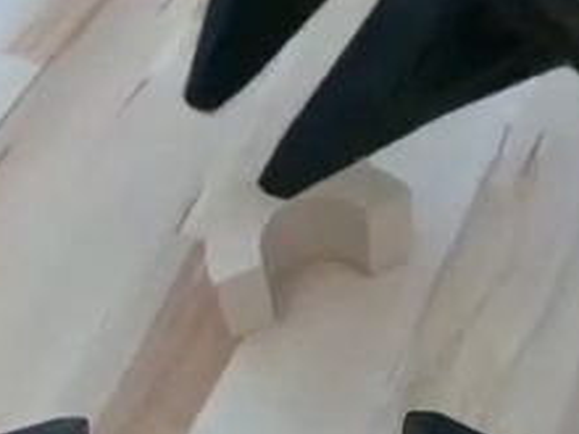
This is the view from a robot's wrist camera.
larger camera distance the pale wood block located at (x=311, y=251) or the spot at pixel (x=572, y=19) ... the pale wood block located at (x=311, y=251)
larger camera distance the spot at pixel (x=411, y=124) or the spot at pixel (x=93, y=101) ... the spot at pixel (x=93, y=101)
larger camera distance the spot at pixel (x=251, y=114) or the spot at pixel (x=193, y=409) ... the spot at pixel (x=251, y=114)
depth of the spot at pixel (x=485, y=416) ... 229 millimetres
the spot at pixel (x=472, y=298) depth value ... 253 millimetres
